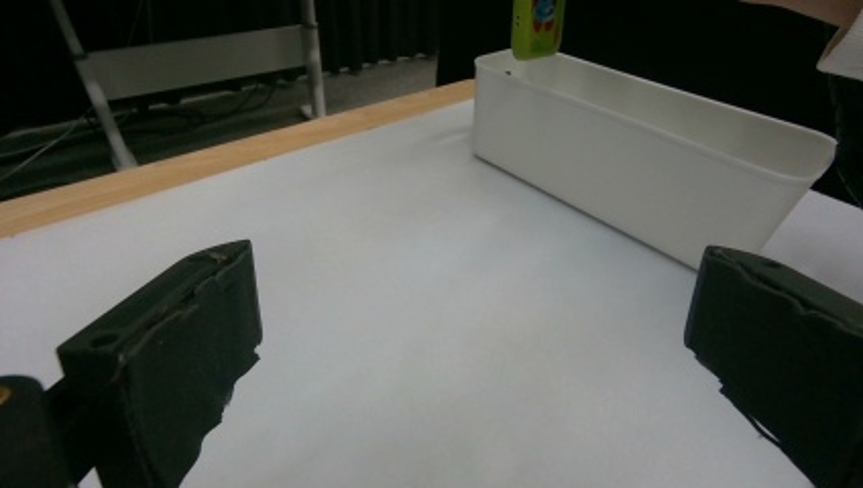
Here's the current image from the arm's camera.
Distance (the phone at <532, 21>, the long white plastic bin at <684, 167>): 156 millimetres
longest side of the long white plastic bin at <684, 167>: 255 millimetres
